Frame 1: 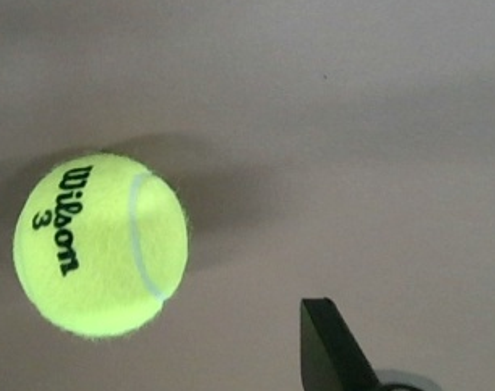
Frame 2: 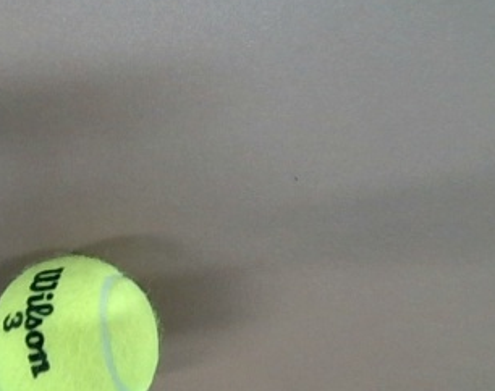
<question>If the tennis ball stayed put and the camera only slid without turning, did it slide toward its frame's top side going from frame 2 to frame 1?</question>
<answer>no</answer>
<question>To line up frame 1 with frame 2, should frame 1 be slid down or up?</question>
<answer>down</answer>
